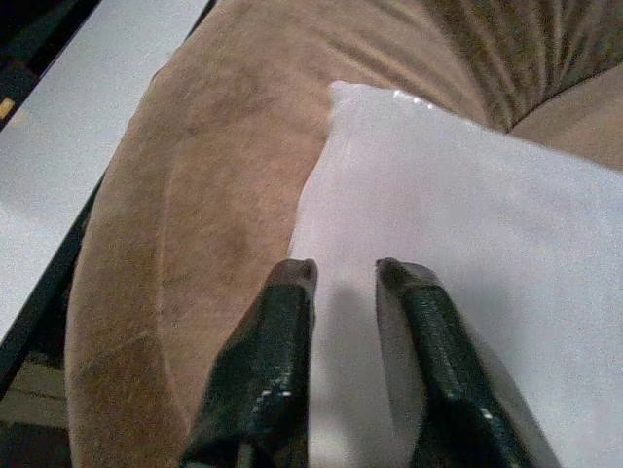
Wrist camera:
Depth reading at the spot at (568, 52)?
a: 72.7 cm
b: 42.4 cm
b
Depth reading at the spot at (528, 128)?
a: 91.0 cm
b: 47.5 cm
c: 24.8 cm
b
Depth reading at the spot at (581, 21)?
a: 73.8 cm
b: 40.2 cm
b
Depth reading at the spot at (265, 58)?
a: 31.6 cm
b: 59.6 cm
a
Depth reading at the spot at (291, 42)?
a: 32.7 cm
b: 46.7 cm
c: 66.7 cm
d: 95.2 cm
a
